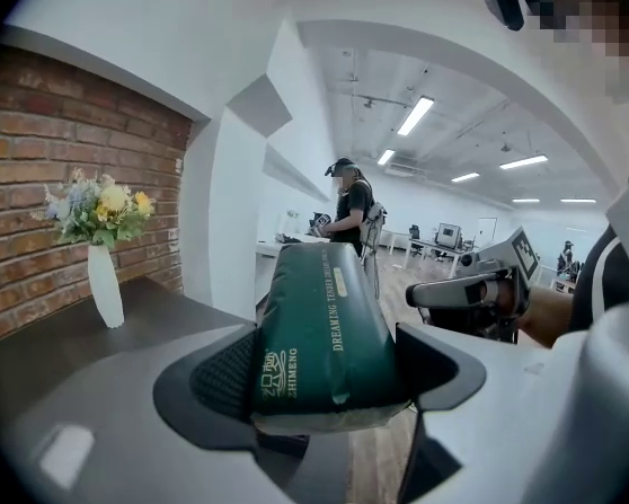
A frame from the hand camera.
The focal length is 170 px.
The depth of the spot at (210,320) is 42cm.
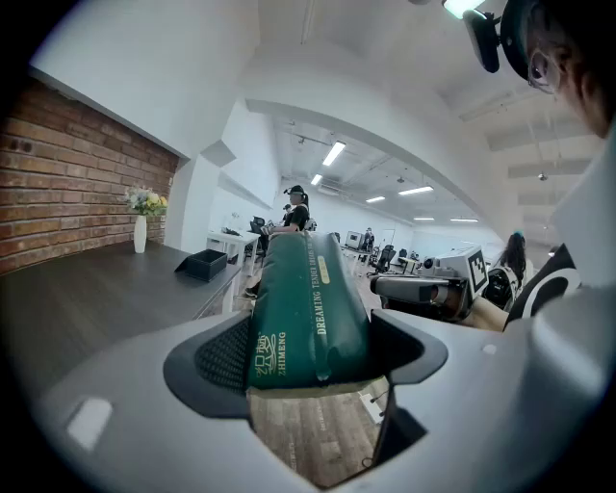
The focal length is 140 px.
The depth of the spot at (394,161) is 300cm.
